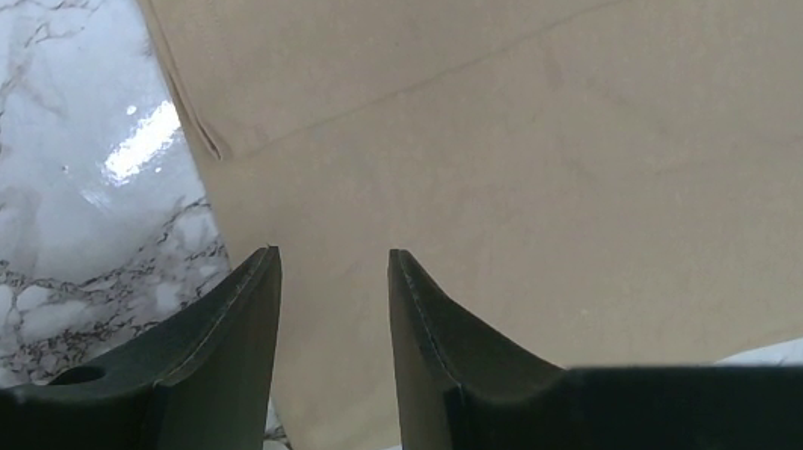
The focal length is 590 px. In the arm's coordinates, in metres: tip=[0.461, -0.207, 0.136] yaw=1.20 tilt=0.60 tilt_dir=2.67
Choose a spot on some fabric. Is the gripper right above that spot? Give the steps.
Fabric: pixel (517, 50)
Where the gripper would land: (322, 158)
Gap right in the image ≈ 0.082 m
Gap up in the image ≈ 0.046 m
Image right, in the arm's axes = (cos(yaw), sin(yaw)) = (cos(1.20), sin(1.20)) = (0.362, 0.932)
Image up, in the arm's axes = (-sin(yaw), cos(yaw)) = (-0.932, 0.362)
Move = gap right × image right + gap up × image up = 0.082 × (0.362, 0.932) + 0.046 × (-0.932, 0.362) = (-0.013, 0.093) m
Target = tip + move = (0.461, -0.207) + (-0.013, 0.093) = (0.448, -0.114) m
Distance to move = √((-0.013)² + 0.093²) = 0.094 m
Lined up (within 0.02 m)? 0.094 ≥ 0.02, so no
